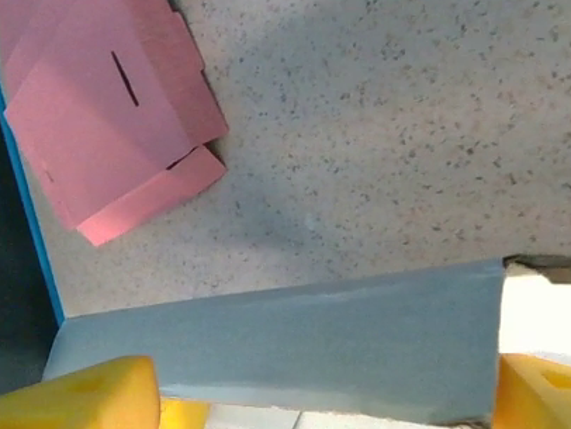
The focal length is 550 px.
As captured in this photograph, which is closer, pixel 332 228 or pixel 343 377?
pixel 343 377

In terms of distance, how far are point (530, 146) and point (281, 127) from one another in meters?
0.140

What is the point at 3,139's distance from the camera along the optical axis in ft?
2.267

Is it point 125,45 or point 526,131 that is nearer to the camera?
point 526,131

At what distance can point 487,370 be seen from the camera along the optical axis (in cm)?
8.3

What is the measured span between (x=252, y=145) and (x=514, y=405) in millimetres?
262

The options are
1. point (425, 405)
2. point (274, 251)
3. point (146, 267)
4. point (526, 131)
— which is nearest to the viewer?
point (425, 405)

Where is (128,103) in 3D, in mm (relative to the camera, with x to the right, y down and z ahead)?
(-104, -74, 368)

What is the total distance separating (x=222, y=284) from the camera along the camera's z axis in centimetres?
39.4

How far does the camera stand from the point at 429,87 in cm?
23.1

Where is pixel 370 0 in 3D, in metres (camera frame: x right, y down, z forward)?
(0.038, -0.096, 0.240)

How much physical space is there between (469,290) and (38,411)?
66 mm

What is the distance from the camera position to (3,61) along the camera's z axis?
49.6cm

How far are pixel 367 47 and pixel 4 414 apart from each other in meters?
0.215

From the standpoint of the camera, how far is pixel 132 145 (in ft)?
1.260

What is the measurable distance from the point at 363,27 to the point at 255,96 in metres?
0.088

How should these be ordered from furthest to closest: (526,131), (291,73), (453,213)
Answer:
(291,73) > (453,213) > (526,131)

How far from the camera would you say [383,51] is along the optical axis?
243mm

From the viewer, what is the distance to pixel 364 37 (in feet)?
0.815

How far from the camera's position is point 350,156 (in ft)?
0.900

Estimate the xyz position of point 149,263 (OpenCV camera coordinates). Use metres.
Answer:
(-0.113, 0.040, 0.469)

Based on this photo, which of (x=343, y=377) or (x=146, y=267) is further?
(x=146, y=267)

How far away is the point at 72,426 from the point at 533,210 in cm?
19.0
